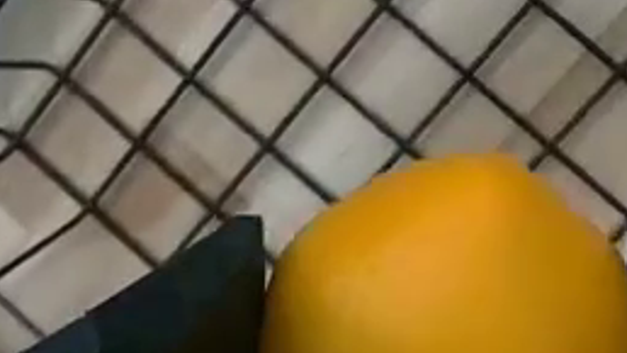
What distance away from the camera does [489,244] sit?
3.52 inches

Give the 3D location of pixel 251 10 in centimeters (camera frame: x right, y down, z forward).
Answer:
(-1.6, -4.4, 20.9)

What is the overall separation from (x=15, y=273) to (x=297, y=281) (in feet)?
0.57

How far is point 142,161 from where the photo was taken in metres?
0.23

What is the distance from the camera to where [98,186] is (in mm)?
233

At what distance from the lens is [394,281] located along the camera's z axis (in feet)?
0.29

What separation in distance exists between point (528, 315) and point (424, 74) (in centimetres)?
12.3

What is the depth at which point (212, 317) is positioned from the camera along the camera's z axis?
85mm

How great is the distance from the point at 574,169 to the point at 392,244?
12.2 cm

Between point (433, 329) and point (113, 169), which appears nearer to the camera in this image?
point (433, 329)

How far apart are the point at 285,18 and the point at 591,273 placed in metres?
0.13

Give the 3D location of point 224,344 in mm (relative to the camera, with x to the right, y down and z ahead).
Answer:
(-10, 18, 90)

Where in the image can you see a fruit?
(450, 337)

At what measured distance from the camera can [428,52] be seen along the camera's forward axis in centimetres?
20.1

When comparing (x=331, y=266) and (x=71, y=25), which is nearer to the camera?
(x=331, y=266)

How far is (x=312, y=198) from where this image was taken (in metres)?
0.22

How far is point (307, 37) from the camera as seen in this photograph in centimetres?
20.7
